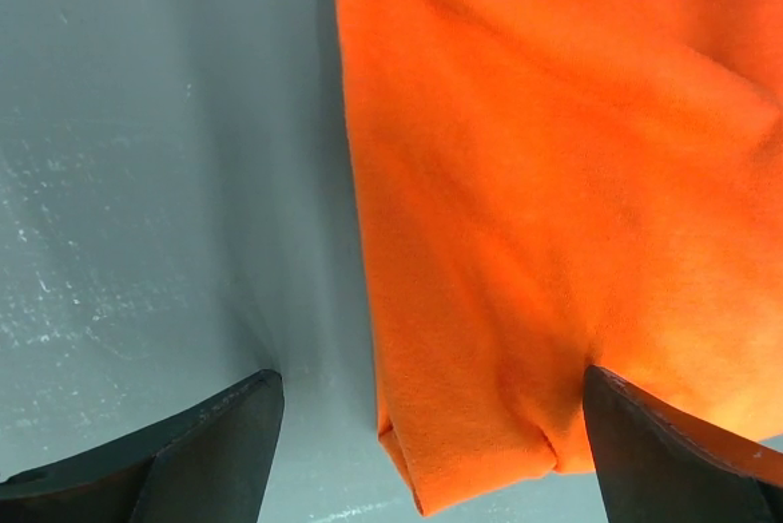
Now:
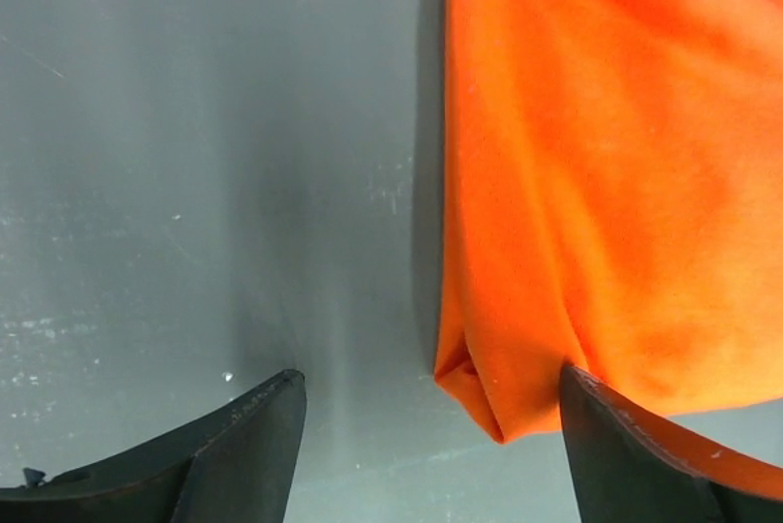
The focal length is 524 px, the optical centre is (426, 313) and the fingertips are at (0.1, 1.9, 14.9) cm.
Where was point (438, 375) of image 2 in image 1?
[380, 433]
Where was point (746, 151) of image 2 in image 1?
[686, 216]
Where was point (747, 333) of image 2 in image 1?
[698, 393]
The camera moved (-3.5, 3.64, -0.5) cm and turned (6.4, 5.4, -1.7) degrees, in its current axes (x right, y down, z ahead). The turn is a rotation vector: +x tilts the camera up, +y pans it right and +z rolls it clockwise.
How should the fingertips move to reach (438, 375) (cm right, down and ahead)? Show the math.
Match in image 1: (380, 433)
Lens distortion: small
Without the rotation = (380, 433) rotated by (-6.4, -5.4, 1.7) degrees = (323, 496)
Disparity in y = 496 - 375 = 121 px
Pixels from centre = 496 - 313 = 183 px
Depth = (focal length * move down - pixels from centre * move ahead) / disparity = (524 * 3.64 - 183 * (-0.5)) / 121 = (1907.36 - (-91.5)) / 121 = 1998.86 / 121 = 16.5 cm
Right of the camera = (x - centre x) * depth / focal length = (438 - 426) * 16.5 / 524 = 0.4 cm
Down from the camera = (y - centre y) * depth / focal length = (375 - 313) * 16.5 / 524 = 2.0 cm
From the fingertips = (right, down, depth) - fingertips = (0.4, 2.0, 16.5) - (0.1, 1.9, 14.9) = (0.3, 0.1, 1.6) cm
Between the fingers? maybe
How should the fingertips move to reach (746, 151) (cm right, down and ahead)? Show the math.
Match in image 1: (686, 216)
Lens distortion: small
Without the rotation = (686, 216) rotated by (-6.4, -5.4, 1.7) degrees = (626, 285)
Disparity in y = 285 - 151 = 134 px
Pixels from centre = 285 - 313 = -28 px
Depth = (focal length * move down - pixels from centre * move ahead) / disparity = (524 * 3.64 - (-28) * (-0.5)) / 134 = (1907.36 - 14) / 134 = 1893.36 / 134 = 14.1 cm
Right of the camera: about 8.7 cm
Down from the camera: about -4.5 cm
From the fingertips = (right, down, depth) - fingertips = (8.7, -4.5, 14.1) - (0.1, 1.9, 14.9) = (8.6, -6.4, -0.8) cm
Between the fingers? no
